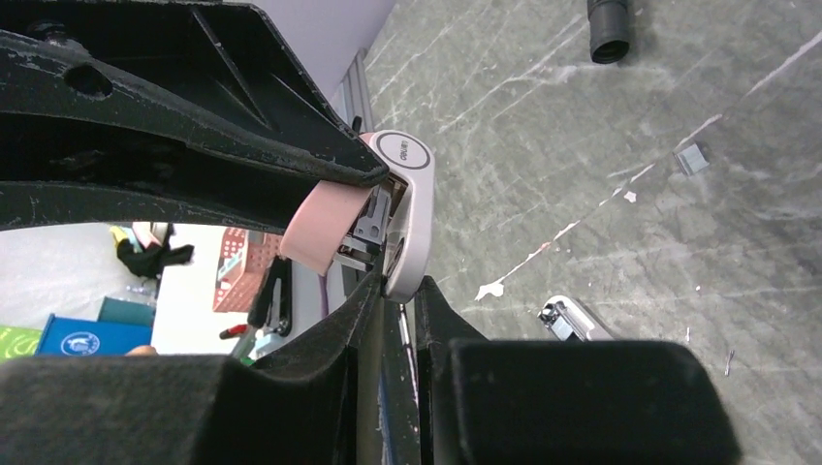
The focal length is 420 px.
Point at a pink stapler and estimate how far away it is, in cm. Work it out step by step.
Location: (349, 220)
Opposite edges: (316, 186), (431, 229)
Apparent span = √((431 − 316)² + (229 − 186)²) = 123 px
Real span ≈ 3.8 cm
Distance = focal length × real span ÷ apparent span = 420 × 3.8 ÷ 123 = 13.0 cm
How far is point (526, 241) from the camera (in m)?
0.324
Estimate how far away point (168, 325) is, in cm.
248.5
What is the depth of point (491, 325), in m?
0.337
